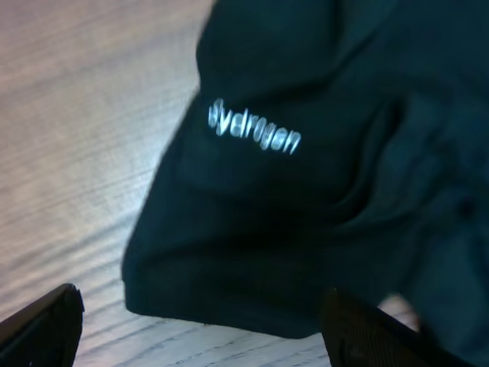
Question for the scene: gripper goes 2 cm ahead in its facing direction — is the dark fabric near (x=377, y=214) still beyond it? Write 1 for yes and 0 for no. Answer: 1
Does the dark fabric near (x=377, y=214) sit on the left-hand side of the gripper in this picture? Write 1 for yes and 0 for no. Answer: 0
